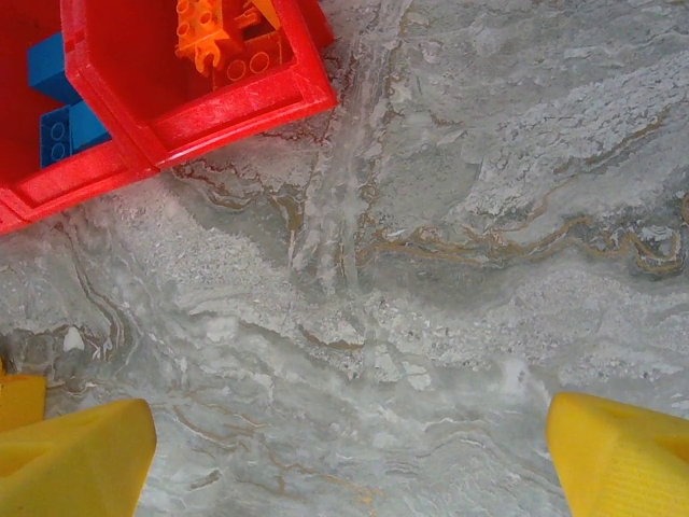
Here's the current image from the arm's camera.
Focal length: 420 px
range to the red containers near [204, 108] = 230 millimetres
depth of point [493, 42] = 222 millimetres
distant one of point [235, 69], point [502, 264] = point [235, 69]
